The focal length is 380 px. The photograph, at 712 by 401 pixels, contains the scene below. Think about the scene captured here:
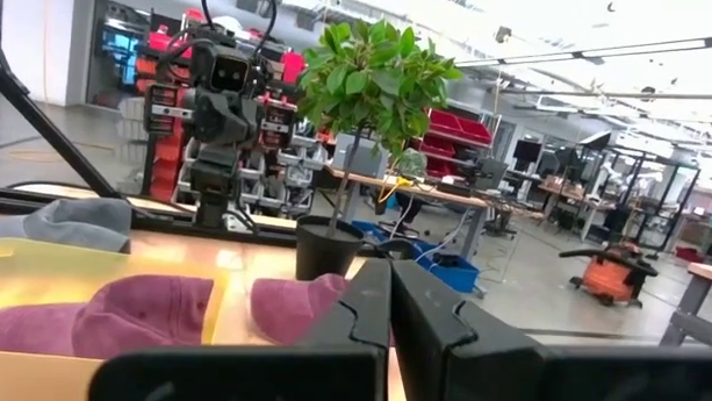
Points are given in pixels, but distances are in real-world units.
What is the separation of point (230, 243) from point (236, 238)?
0.088 ft

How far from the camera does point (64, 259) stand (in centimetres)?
47.2

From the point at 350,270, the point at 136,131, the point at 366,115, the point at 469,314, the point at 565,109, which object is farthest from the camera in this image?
the point at 565,109

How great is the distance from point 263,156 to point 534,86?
438.1cm

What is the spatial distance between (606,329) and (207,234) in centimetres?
322.2

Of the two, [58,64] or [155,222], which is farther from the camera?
[58,64]

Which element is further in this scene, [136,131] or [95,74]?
[95,74]

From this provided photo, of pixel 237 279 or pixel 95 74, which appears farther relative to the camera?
pixel 95 74

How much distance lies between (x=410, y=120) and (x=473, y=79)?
17.362 ft

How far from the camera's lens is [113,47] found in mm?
4340

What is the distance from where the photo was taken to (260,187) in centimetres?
253.6

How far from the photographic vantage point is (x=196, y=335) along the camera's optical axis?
410 mm

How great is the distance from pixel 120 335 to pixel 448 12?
4951 millimetres

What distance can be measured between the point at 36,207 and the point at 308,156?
180.1 centimetres

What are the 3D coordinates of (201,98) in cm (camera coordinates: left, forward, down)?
(17.7, 42.5, -11.7)

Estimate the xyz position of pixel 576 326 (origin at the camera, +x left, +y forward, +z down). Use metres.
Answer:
(-1.662, 2.795, 0.946)

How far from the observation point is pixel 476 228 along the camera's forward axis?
10.115 ft

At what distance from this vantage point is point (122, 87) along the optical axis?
4.477 metres

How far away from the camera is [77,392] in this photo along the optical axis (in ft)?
0.982

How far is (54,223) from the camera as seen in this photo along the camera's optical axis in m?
0.509

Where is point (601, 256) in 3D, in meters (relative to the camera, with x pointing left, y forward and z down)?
(-2.327, 3.530, 0.530)

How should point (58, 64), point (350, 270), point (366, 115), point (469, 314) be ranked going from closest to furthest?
point (469, 314) → point (366, 115) → point (350, 270) → point (58, 64)

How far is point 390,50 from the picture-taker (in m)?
0.493
